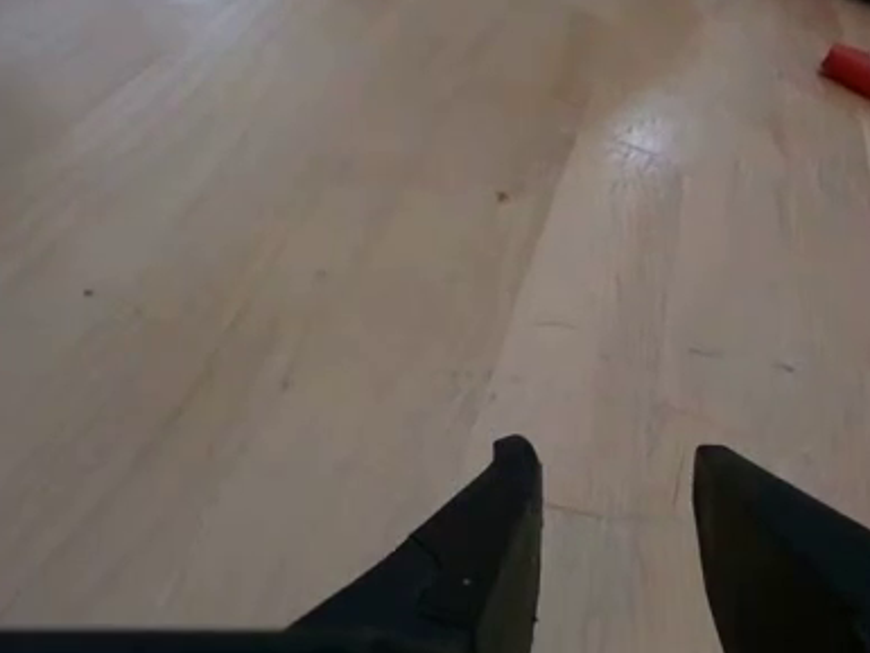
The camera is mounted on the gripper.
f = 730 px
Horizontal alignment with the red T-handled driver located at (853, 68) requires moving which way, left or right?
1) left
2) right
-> 2
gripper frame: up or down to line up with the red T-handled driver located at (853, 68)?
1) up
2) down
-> 1
